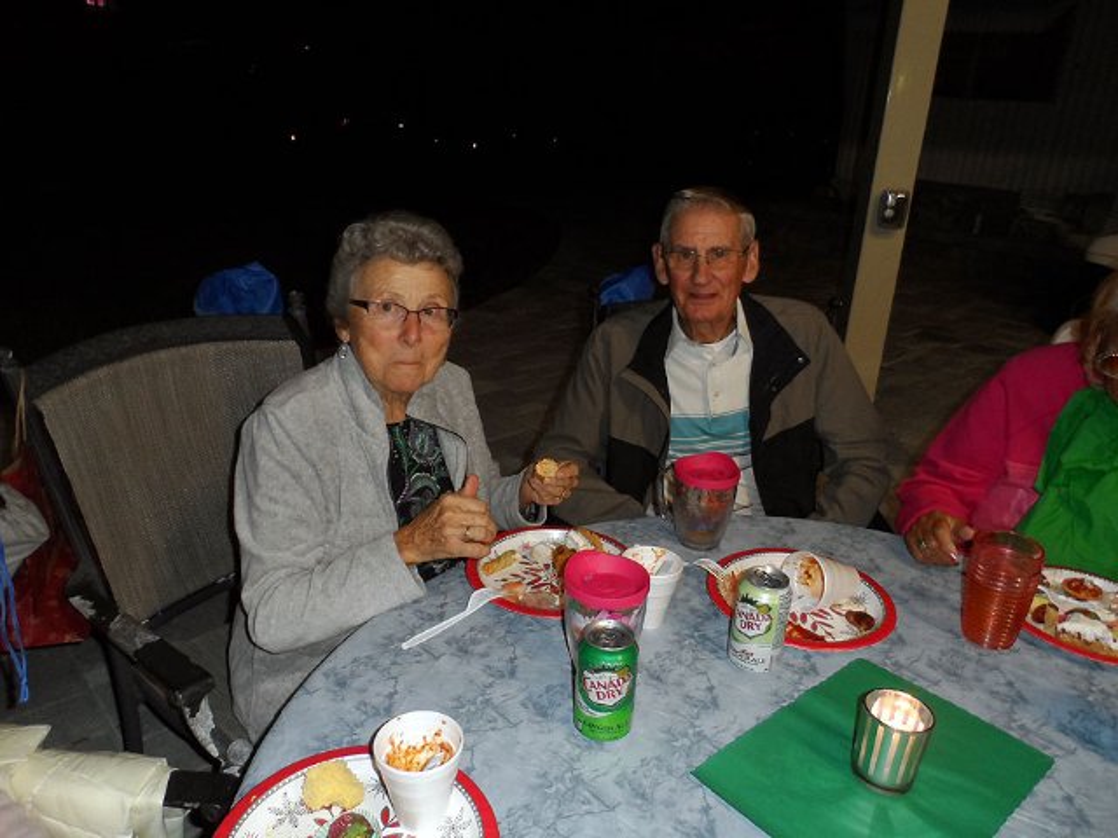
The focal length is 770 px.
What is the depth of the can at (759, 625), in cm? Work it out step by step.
Edge pixels: (767, 565), (750, 670)
Physical size ≈ 13.3 cm
Apparent size = √((767 − 750)² + (670 − 565)²) = 106 px
Distance = focal length × physical size / apparent size = 770 × 13.3 / 106 = 96.6 cm
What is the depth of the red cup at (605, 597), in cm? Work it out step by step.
Edge pixels: (574, 553), (574, 660)
Physical size ≈ 13.0 cm
Apparent size = 660 − 553 = 107 px
Distance = focal length × physical size / apparent size = 770 × 13.0 / 107 = 93.6 cm
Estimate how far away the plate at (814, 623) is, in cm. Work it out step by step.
Edge pixels: (698, 563), (895, 629)
Physical size ≈ 29.9 cm
Apparent size = √((895 − 698)² + (629 − 563)²) = 208 px
Distance = focal length × physical size / apparent size = 770 × 29.9 / 208 = 110.7 cm
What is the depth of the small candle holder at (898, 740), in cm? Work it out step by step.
Edge pixels: (893, 688), (893, 793)
Physical size ≈ 10.9 cm
Apparent size = 793 − 688 = 105 px
Distance = focal length × physical size / apparent size = 770 × 10.9 / 105 = 79.9 cm
